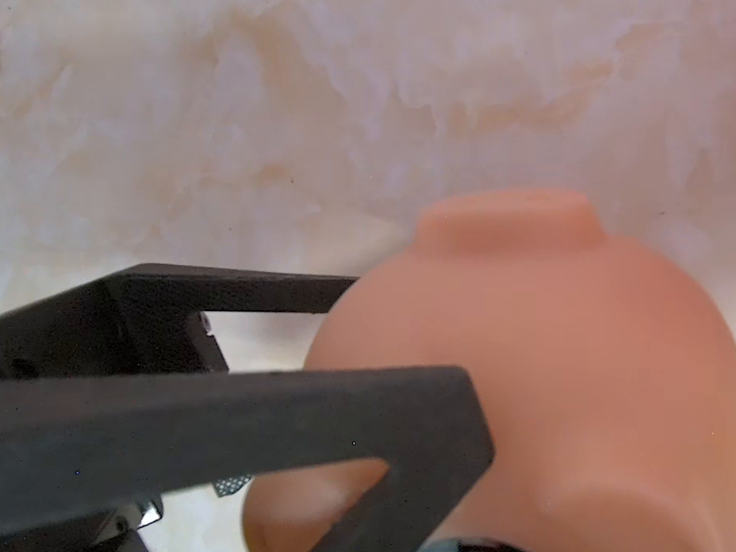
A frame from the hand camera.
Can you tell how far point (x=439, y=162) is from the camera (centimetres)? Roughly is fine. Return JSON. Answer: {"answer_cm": 19}
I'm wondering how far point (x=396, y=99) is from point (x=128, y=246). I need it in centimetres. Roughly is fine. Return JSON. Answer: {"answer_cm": 14}
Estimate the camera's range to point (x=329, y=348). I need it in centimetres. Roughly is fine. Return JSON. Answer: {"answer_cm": 11}
